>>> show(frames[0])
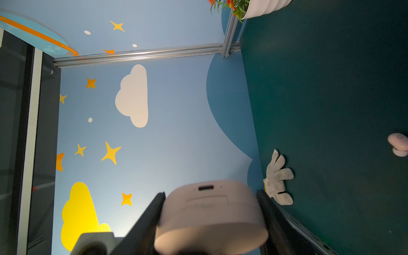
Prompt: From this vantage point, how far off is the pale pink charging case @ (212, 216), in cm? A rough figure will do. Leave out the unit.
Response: 6

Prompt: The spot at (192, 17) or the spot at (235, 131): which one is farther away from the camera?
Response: spot at (235, 131)

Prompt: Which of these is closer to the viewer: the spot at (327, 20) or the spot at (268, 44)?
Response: spot at (327, 20)

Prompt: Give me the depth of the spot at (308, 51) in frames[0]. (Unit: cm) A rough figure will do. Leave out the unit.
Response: 32

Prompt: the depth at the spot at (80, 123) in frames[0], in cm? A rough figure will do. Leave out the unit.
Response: 69

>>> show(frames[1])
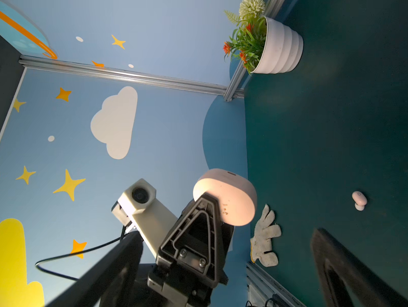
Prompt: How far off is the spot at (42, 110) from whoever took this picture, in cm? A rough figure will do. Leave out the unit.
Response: 73

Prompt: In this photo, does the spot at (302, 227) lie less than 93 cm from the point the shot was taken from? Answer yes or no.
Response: Yes

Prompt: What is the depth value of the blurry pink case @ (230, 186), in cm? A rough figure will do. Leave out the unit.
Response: 14

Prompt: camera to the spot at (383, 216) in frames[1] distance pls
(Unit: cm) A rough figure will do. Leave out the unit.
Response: 23

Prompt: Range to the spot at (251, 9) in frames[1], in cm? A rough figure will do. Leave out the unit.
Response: 39

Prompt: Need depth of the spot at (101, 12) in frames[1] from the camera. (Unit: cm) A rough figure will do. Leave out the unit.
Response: 53

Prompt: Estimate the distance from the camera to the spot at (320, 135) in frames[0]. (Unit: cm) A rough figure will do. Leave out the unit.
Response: 31

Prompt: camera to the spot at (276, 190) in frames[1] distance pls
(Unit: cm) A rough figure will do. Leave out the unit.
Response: 52

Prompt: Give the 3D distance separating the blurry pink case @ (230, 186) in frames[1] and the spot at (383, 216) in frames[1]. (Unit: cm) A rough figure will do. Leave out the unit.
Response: 26

